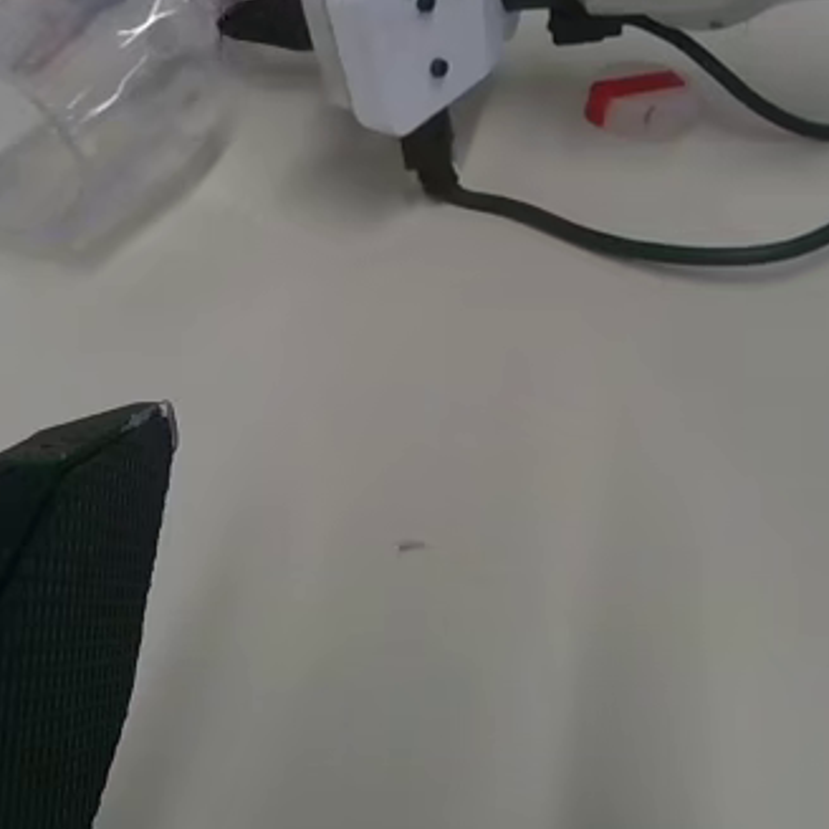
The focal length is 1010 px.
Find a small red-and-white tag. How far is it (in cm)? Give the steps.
Location: (638, 99)
Opposite edges: (585, 104), (696, 104)
Size in pixels = 696 − 585 = 111 px
Physical size ≈ 4.0 cm
Distance from the camera = focal length × physical size / size in pixels = 1010 × 4.0 / 111 = 36.4 cm
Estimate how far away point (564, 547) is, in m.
0.22
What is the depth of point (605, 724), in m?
0.19
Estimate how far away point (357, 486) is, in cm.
23.7
